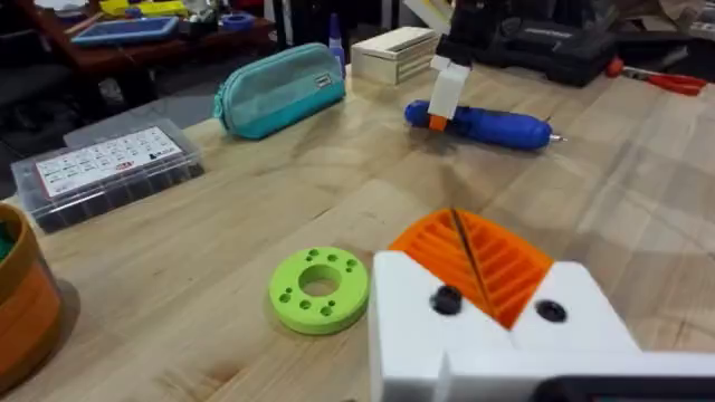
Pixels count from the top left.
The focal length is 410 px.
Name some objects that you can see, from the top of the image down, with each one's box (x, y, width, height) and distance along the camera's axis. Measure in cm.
- blue tape roll: [221, 12, 34, 19]; 151.4 cm
- blue glue bottle: [328, 13, 17, 65]; 76.2 cm
- blue tablet: [72, 17, 107, 29]; 139.5 cm
- white box: [351, 27, 88, 58]; 74.4 cm
- teal pencil case: [213, 44, 132, 96]; 61.1 cm
- red pliers: [606, 57, 101, 39]; 71.8 cm
- clear plastic organizer box: [11, 119, 192, 113]; 47.6 cm
- orange container: [0, 204, 61, 190]; 29.7 cm
- green plastic disc: [269, 247, 100, 88]; 33.4 cm

